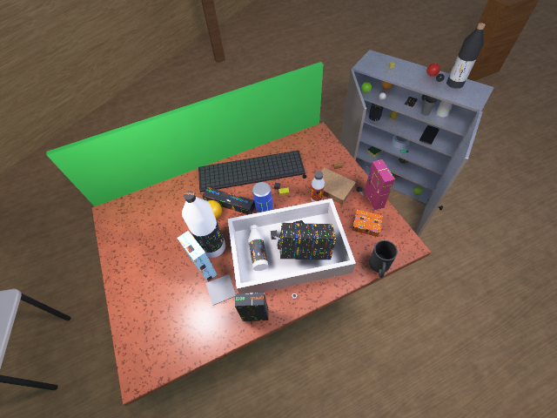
quick check: the spot at 267,165 or the bottle at 203,225 closer to cam?
=> The bottle at 203,225
What's the depth to the box at 306,241? Round it. Don't use digits.
=> Ninety-nine centimetres
If I'm looking through this camera, how far away is the spot at 204,190? Round it. Don't use digits.
=> One hundred thirty centimetres
Quick one: depth of the spot at 372,228? Round it. Don't use digits.
=> One hundred fourteen centimetres
Would you say the spot at 384,281 sits under 100 centimetres away from the camera? Answer yes or no.
=> No
